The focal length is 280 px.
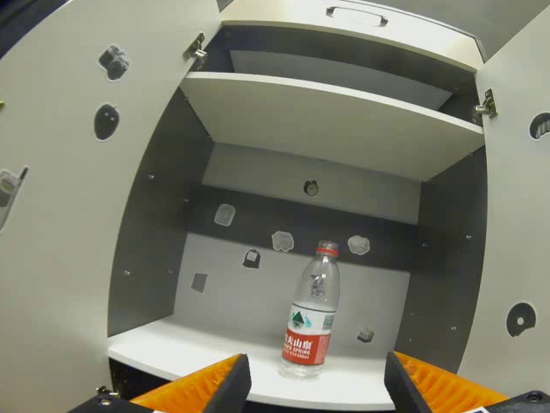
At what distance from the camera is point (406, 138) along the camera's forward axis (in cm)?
41.1

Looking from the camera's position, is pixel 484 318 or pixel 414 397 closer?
pixel 414 397

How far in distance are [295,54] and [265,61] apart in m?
0.072

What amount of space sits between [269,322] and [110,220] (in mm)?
406

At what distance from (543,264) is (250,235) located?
0.519 metres

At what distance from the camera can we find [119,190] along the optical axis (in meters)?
0.291

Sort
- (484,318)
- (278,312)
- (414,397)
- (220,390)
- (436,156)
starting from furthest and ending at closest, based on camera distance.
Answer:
(278,312)
(436,156)
(484,318)
(220,390)
(414,397)

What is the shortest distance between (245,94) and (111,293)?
0.380m

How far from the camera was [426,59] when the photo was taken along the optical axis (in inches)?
14.70

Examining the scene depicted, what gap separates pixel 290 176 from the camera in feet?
1.997

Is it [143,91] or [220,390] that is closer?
[220,390]

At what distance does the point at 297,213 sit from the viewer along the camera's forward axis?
1.929ft

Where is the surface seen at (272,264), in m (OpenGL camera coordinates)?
(-0.007, -0.137, -0.566)

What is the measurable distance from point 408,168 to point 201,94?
432mm

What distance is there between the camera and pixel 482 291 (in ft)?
0.841

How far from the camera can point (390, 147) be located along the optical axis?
0.459 m

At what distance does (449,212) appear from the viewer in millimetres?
423

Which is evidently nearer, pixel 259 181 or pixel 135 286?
pixel 135 286

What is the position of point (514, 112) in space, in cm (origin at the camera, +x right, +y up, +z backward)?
(29.9, 14.9, -23.8)

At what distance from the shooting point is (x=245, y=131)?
21.24 inches

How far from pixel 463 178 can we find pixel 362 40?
1.081 ft

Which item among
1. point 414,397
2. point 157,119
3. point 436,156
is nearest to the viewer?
point 414,397

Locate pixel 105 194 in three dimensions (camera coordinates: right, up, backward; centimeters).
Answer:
(-18.9, 1.8, -26.5)
